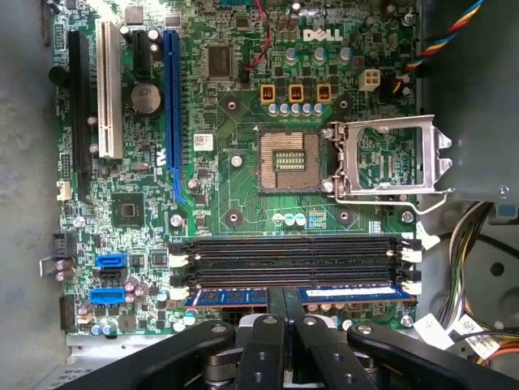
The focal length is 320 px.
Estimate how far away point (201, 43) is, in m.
0.214
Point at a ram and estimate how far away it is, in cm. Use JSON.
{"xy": [356, 292], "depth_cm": 19.3}
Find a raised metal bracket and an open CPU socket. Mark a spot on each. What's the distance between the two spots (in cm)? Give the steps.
Raised metal bracket: pixel (386, 158), depth ≈ 21.7 cm
Open CPU socket: pixel (286, 158), depth ≈ 21.6 cm
Offset in the image plane ≈ 6.8 cm
Depth offset = 21.7 − 21.6 = 0.1 cm
Total distance = √(offset in the image plane² + depth offset²) = √(6.8² + 0.1²) = 6.8 cm
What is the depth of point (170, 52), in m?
0.205
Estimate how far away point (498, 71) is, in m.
0.153
